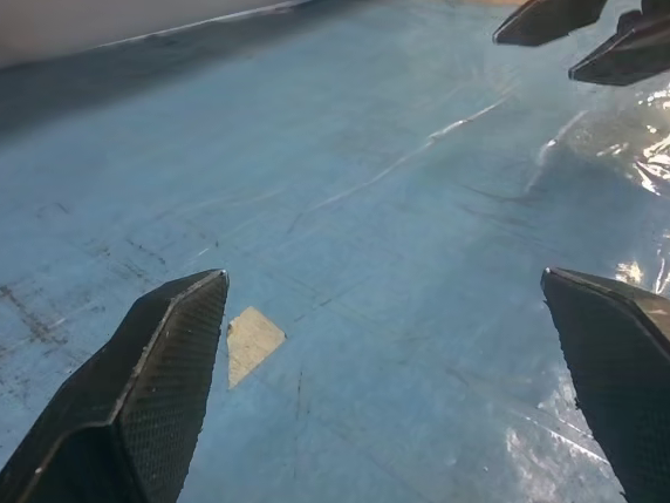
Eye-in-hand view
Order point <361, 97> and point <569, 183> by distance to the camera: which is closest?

point <569, 183>

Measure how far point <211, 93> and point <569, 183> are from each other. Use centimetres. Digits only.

28.4

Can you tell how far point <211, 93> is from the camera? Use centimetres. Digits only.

38.5

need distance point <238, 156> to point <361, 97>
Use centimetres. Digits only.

12.5

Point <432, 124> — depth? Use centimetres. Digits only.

32.2

